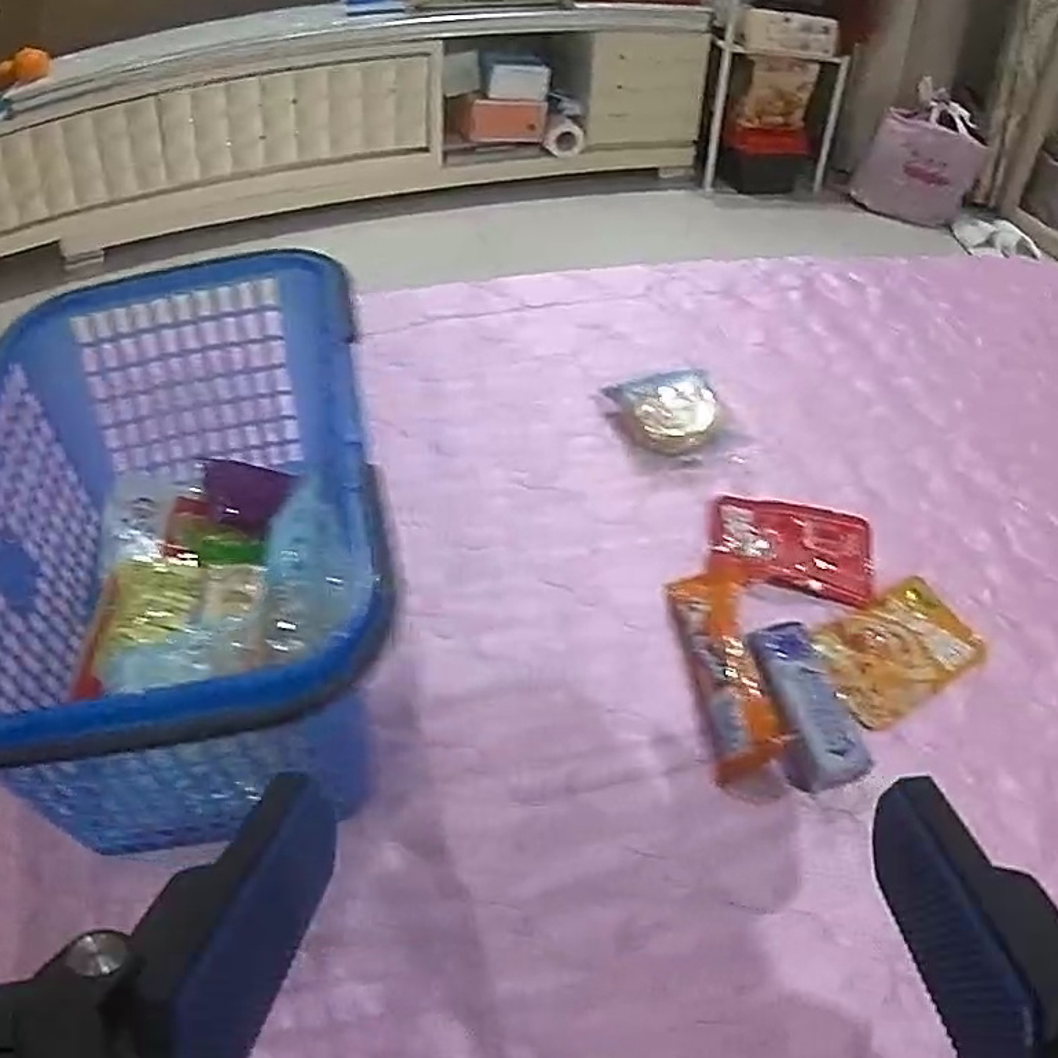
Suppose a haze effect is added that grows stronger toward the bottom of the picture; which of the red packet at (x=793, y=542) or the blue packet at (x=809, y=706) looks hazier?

The blue packet

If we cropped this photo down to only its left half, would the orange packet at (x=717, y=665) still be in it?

No

